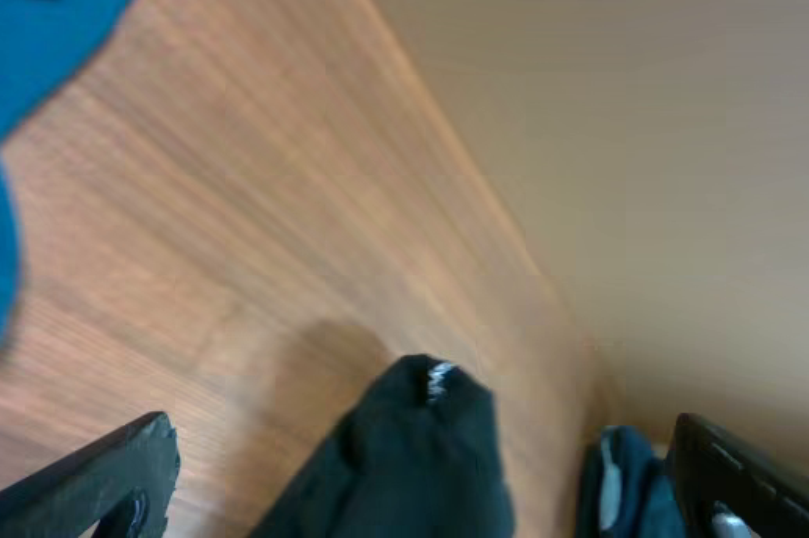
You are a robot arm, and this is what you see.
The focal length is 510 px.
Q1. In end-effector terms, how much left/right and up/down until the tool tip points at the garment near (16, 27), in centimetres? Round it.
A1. 17 to the left, 7 up

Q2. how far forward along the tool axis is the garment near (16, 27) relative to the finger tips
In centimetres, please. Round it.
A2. 16

